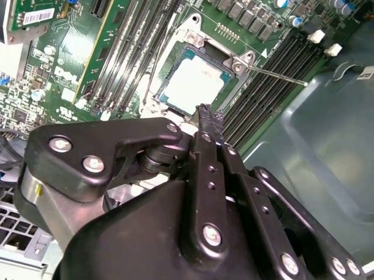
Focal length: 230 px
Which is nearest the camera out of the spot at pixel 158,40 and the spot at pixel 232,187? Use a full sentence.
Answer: Of the two, the spot at pixel 158,40 and the spot at pixel 232,187, the one nearest the camera is the spot at pixel 232,187.
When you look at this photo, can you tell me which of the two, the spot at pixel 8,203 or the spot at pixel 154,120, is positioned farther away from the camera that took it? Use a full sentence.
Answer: Ranking the spot at pixel 8,203 and the spot at pixel 154,120 by depth, the farther comes out as the spot at pixel 8,203.
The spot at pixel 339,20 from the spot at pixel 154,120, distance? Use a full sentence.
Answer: A string stretched from the spot at pixel 339,20 to the spot at pixel 154,120 would measure 0.179 metres.
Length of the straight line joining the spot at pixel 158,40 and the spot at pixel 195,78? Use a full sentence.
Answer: The distance of the spot at pixel 158,40 from the spot at pixel 195,78 is about 0.043 metres.
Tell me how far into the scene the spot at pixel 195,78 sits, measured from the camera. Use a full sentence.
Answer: In camera coordinates, the spot at pixel 195,78 has a depth of 0.202 metres.
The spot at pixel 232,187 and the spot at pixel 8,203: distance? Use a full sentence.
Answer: The spot at pixel 232,187 and the spot at pixel 8,203 sit about 0.261 metres from each other.
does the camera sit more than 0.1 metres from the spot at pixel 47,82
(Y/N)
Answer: Y.
